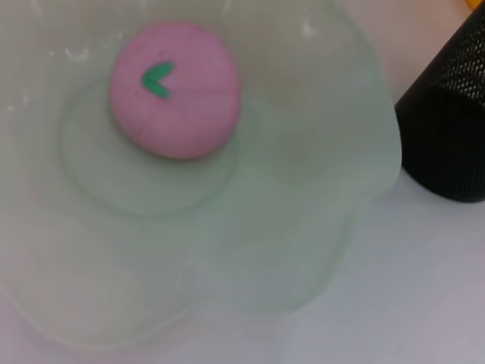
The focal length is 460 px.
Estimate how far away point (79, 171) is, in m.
0.223
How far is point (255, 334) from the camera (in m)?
0.208
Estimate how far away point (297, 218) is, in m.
0.222
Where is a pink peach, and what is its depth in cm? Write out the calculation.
Location: (175, 86)
Opposite edges: (174, 23), (174, 158)
Span in the image = 158 - 23 = 135 px
Physical span ≈ 6.5 cm
Depth = focal length * physical span / span in the image = 460 * 6.5 / 135 = 22.1 cm
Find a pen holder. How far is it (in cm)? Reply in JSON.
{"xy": [447, 136], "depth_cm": 23.5}
